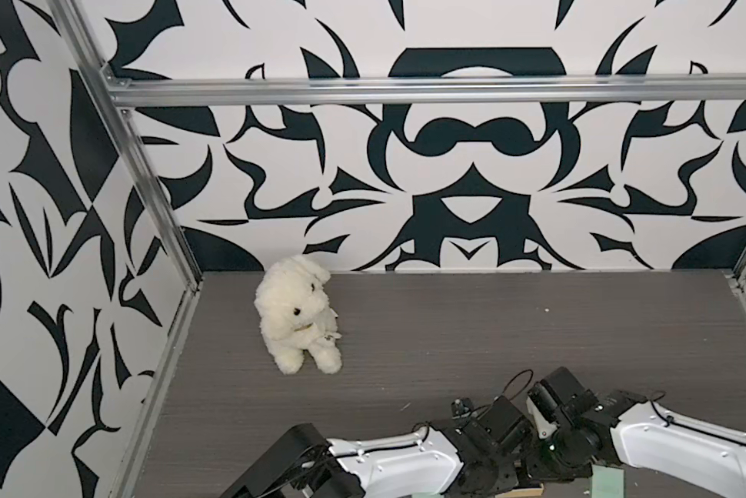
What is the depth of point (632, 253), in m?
1.24
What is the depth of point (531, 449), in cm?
82.4
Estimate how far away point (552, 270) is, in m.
1.27
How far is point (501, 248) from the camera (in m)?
1.23
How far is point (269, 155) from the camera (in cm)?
105.7
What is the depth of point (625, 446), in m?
0.64
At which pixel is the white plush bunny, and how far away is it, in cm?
(296, 318), 94.1 cm
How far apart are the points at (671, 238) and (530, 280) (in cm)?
30.4
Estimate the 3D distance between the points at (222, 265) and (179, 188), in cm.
19.5
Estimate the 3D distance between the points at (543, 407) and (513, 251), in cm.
54.7
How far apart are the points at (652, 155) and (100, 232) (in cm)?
96.5
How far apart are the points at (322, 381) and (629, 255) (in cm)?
69.1
